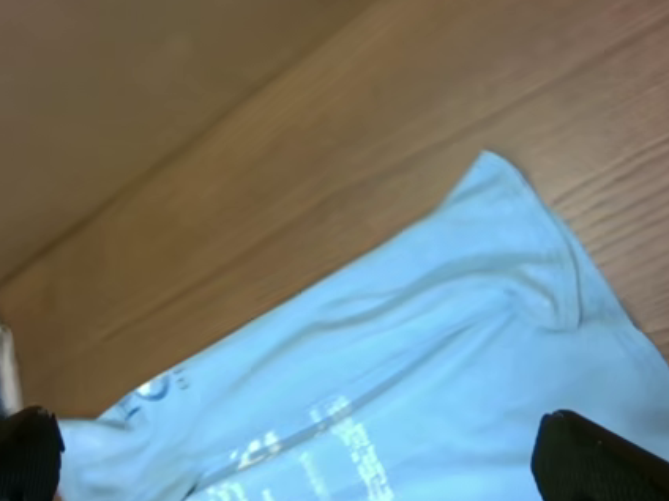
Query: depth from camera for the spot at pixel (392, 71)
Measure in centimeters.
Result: Looks like 50.2 centimeters.
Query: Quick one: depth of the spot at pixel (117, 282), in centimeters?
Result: I'd estimate 66.2 centimeters.
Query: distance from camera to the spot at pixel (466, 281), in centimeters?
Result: Close to 44.9 centimeters.
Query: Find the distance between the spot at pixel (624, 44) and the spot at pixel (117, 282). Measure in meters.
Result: Somewhere around 0.607 meters.
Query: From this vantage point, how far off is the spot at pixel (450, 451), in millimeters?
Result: Roughly 451 millimeters from the viewpoint.
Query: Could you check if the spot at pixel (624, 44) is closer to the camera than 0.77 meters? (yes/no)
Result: Yes.
